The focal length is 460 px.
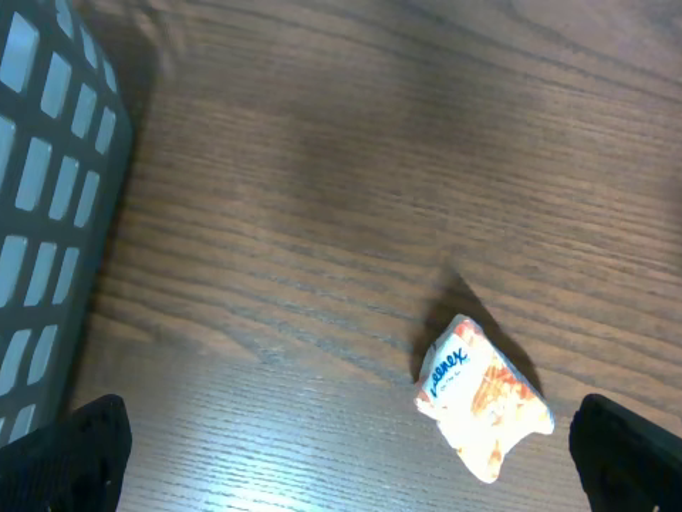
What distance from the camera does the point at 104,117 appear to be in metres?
0.214

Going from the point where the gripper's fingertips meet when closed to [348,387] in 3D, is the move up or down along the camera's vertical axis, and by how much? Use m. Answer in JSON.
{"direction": "down", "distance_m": 0.039}

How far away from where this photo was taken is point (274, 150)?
270 mm

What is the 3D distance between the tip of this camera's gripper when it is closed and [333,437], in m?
0.171

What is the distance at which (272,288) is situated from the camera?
262mm

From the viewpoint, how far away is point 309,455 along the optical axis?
9.93 inches

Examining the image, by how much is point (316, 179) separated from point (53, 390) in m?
0.174

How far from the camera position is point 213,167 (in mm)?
269

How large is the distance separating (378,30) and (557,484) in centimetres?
28.1

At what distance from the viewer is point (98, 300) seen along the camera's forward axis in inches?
10.29

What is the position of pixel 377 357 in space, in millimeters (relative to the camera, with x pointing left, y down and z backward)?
(-20, 57, -258)

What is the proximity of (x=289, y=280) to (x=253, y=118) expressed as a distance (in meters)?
0.098

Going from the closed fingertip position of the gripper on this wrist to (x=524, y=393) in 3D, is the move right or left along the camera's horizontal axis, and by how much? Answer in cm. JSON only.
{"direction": "right", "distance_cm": 8.8}

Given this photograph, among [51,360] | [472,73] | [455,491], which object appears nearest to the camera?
[51,360]

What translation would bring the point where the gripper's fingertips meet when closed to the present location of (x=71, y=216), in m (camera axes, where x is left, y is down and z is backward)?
(0.118, -0.051, -0.107)

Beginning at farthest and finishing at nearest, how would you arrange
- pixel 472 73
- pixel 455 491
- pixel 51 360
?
pixel 472 73 → pixel 455 491 → pixel 51 360

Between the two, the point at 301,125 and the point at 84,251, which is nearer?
the point at 84,251

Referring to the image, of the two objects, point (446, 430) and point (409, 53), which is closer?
point (446, 430)

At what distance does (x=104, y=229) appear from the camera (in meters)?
0.252

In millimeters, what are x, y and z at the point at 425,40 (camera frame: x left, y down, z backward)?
(-51, -130, -277)

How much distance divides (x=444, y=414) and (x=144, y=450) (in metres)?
0.164

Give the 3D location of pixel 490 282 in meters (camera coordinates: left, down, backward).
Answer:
(-0.085, 0.015, -0.261)

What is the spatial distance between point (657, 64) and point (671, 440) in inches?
11.34

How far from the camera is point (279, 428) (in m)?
0.254

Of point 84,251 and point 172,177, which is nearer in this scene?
point 84,251

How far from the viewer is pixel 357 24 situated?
27.8 cm
